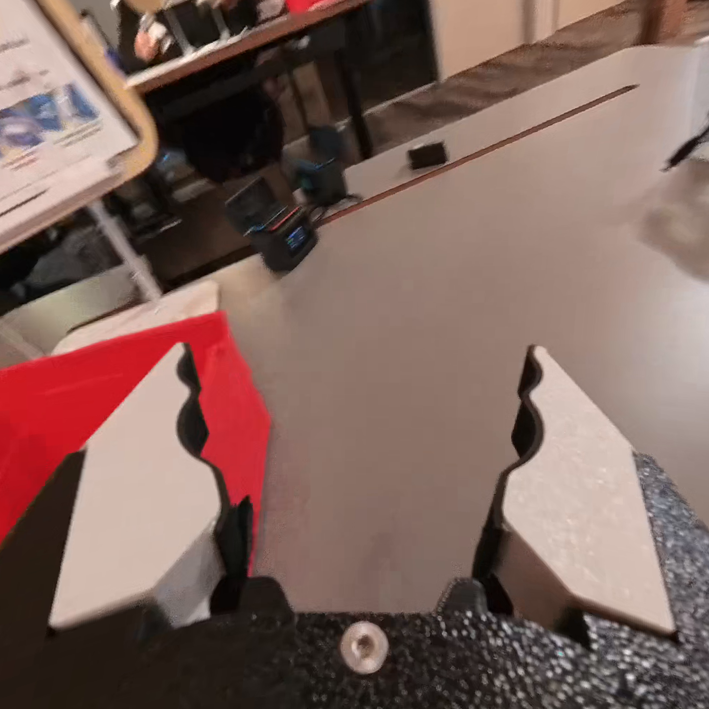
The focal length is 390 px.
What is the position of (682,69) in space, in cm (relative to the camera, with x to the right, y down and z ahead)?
(49.7, -42.5, 60.8)

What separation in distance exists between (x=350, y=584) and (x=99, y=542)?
18.5 cm

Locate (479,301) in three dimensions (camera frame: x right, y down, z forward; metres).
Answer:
(0.115, -0.046, 0.358)

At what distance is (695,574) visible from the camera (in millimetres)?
59

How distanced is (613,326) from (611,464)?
261 millimetres

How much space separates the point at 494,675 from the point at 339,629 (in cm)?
2.0

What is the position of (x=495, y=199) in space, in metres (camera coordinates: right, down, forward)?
(0.173, -0.185, 0.484)

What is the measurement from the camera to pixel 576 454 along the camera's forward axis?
0.268 ft

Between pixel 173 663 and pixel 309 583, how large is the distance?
0.200 metres

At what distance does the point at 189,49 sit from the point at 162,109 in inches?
8.81

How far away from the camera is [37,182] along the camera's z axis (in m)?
0.363

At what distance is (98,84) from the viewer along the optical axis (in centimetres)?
39.8

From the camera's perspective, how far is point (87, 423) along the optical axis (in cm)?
31.6

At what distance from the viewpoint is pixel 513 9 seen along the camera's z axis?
3732 millimetres

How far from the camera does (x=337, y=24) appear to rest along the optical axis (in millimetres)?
1514

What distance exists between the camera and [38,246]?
6.978ft

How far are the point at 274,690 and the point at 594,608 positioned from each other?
4.7cm

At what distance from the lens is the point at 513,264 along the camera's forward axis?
0.383 metres
